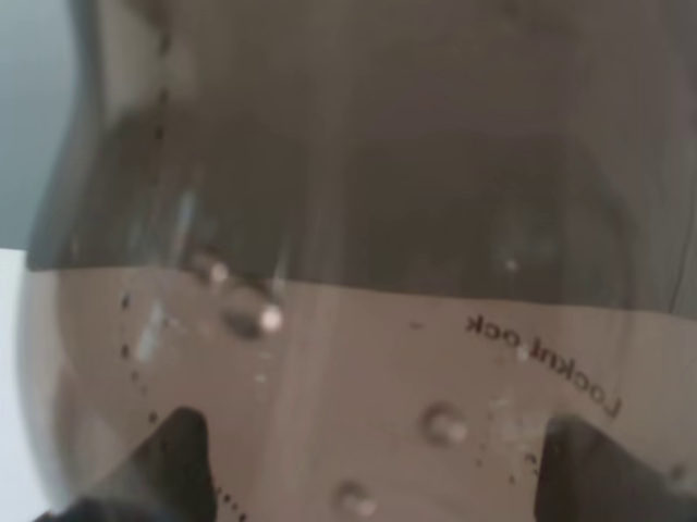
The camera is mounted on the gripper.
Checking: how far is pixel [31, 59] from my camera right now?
41.8cm
